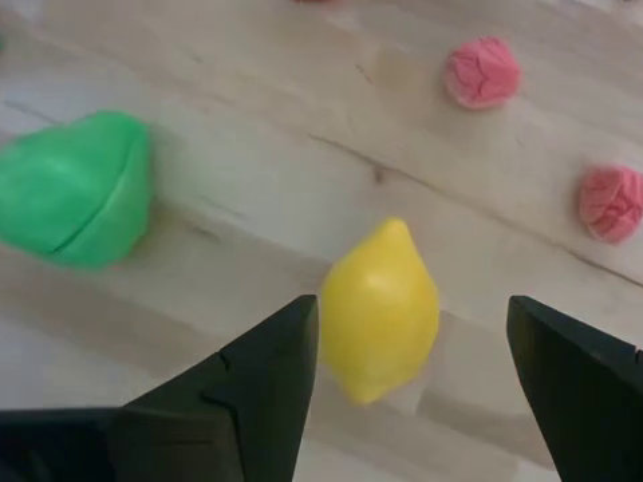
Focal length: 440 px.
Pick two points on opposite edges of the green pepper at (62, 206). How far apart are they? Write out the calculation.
True size ≈ 4.9 cm
Endpoints: (62, 125), (62, 264)
Size in pixels = 264 - 125 = 139 px
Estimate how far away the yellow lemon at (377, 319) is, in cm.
15.1
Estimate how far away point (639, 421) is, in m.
0.060
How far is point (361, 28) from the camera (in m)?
0.173
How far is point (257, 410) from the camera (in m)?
0.066
